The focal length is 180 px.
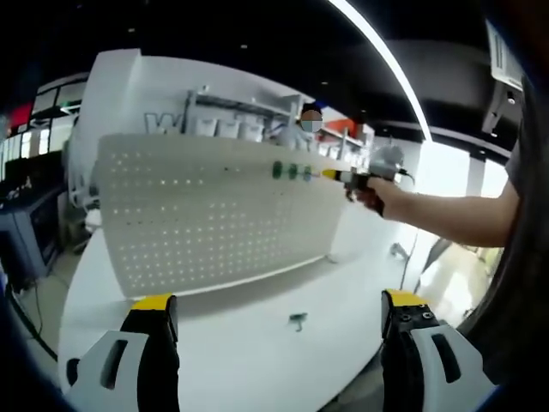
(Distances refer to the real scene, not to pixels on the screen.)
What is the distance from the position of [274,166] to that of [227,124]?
79.10 inches

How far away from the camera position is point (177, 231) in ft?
1.106

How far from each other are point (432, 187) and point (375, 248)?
495.1 centimetres

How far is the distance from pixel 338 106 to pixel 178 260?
438.0cm

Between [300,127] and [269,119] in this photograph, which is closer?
[300,127]

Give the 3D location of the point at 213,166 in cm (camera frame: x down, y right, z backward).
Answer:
(-8.5, -12.7, -34.1)

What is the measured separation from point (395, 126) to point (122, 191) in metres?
5.673

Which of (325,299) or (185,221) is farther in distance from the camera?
(325,299)

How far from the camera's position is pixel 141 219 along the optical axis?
28.2 cm

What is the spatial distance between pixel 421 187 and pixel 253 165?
5541mm

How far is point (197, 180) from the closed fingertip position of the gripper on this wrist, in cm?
27.9

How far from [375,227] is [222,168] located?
1.157 metres

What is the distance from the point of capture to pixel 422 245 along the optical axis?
3.039 feet

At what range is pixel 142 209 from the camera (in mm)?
280

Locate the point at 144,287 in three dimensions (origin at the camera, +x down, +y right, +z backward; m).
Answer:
(0.181, -0.310, -0.315)

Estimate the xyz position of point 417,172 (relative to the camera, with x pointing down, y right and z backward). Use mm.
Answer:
(-1066, 4061, -4054)

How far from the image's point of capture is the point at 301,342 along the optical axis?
1.026ft

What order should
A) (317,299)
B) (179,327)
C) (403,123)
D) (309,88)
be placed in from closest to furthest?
(179,327), (317,299), (309,88), (403,123)

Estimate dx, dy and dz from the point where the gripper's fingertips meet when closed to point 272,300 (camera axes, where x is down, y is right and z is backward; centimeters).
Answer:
(18.5, -1.0, -30.6)

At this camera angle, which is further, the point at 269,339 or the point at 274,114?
the point at 274,114

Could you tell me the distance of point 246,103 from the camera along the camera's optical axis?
7.181 ft

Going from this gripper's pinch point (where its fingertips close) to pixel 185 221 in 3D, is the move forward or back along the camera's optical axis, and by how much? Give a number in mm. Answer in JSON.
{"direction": "forward", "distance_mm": 218}

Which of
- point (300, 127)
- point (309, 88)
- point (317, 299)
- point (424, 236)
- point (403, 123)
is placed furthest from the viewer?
point (403, 123)

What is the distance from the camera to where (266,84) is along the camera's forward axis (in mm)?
2680

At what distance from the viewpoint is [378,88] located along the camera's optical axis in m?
2.441

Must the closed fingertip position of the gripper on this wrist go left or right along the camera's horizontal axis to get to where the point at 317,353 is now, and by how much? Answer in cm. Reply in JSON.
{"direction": "right", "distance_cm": 8.7}

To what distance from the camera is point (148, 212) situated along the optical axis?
0.948 ft
